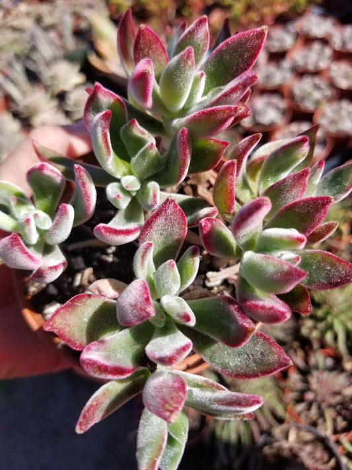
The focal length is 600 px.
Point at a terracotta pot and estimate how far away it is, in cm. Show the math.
Location: (72, 354)
Edge pixels: (22, 313), (207, 367)
Span in the image = √((207 - 22)² + (367 - 313)²) = 193 px
Physical span ≈ 10.1 cm
Depth = focal length · physical span / span in the image = 600 · 10.1 / 193 = 31.4 cm
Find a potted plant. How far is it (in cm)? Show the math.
Location: (309, 93)
Edge pixels: (287, 99), (333, 87)
Span in the image = √((333 - 287)² + (99 - 87)²) = 48 px
Physical span ≈ 5.3 cm
Depth = focal length · physical span / span in the image = 600 · 5.3 / 48 = 66.2 cm
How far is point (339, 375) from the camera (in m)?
0.494
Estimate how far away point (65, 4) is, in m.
0.726
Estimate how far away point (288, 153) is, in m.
0.277
